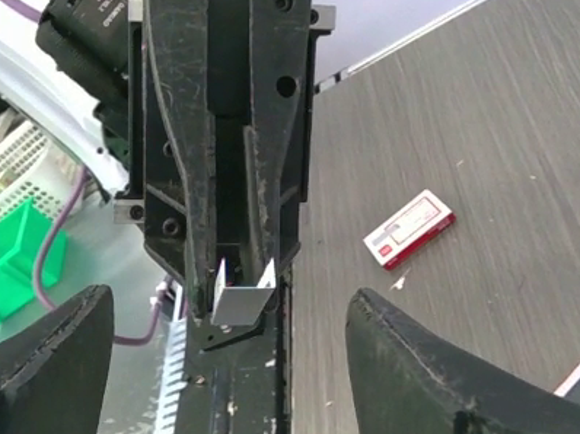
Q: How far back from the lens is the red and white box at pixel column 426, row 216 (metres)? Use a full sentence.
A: Along the camera's viewing axis, the red and white box at pixel column 426, row 216 is 0.500 m out.
